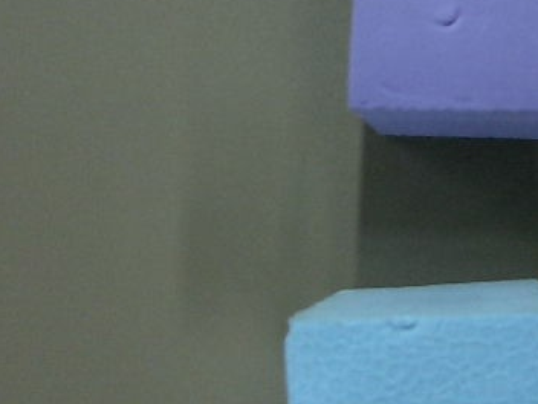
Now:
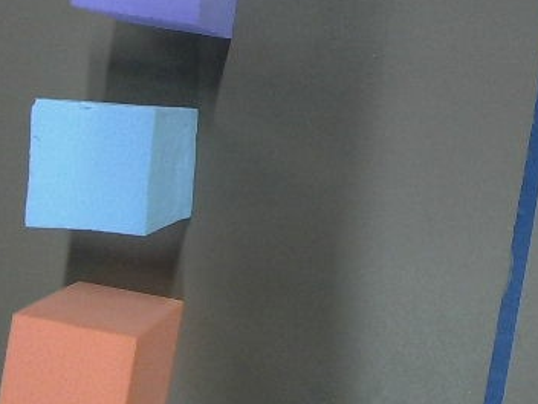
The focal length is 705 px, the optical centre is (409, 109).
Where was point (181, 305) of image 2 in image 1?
out of view
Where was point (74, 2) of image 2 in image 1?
[354, 99]
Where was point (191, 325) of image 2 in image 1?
out of view
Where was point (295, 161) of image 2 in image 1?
out of view
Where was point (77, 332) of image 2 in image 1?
out of view
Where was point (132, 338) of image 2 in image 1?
out of view
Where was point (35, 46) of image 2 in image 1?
[224, 199]
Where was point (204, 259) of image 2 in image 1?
out of view
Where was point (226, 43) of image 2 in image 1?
out of view
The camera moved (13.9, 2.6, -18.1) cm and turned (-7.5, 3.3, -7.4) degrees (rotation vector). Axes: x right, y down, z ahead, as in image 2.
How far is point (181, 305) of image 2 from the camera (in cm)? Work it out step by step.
Match in image 1: out of view, so can't triangulate
Estimated depth ≈ 39.0 cm
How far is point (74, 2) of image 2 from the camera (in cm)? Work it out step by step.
Match in image 1: (354, 99)
Lens distortion: small
With the camera's turn undone = (354, 99) rotated by (7.5, -3.3, 7.4) degrees = (320, -4)
Shift in x = 320 - 74 = 246 px
Pixels from centre = 320 - 409 = -89 px
Depth = (focal length × move right - pixels from centre × move ahead) / shift = (705 × 13.9 - (-89) × (-18.1)) / 246 = (9799.5 - 1610.9) / 246 = 8188.6 / 246 = 33.3 cm
